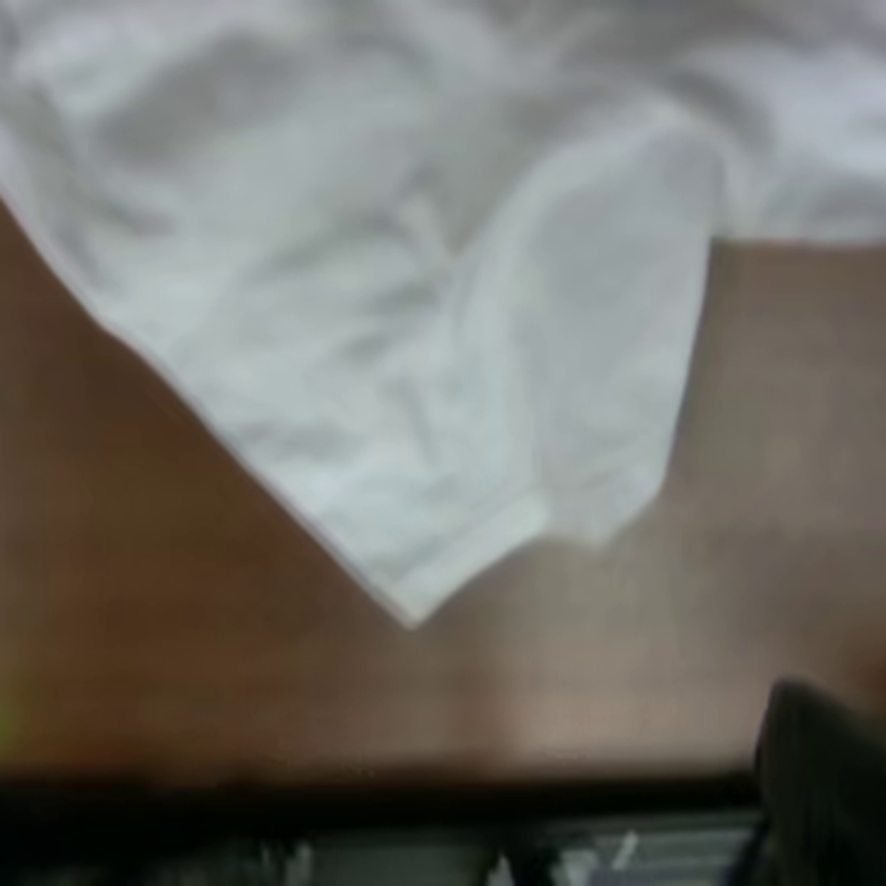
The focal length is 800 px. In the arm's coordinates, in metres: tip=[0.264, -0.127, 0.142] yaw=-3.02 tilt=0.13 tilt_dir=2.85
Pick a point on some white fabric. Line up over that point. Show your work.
White fabric: pixel (377, 200)
Spot straight below the gripper: (312, 301)
Error right in the picture ≈ 0.019 m
Error up in the picture ≈ 0.029 m
Picture right, in the arm's axes = (cos(yaw), sin(yaw)) = (cos(-3.02), sin(-3.02)) = (-0.993, -0.121)
Picture up, in the arm's axes = (-sin(yaw), cos(yaw)) = (0.121, -0.993)
Move = error right * picture right + error up * picture up = 0.019 * (-0.993, -0.121) + 0.029 * (0.121, -0.993) = (-0.015, -0.031) m
Goal = tip + move = (0.264, -0.127) + (-0.015, -0.031) = (0.249, -0.158) m
Distance to move = sqrt((-0.015)^2 + (-0.031)^2) = 0.034 m
Lined up to begin with (within 0.02 m)? 0.034 >= 0.02, so no
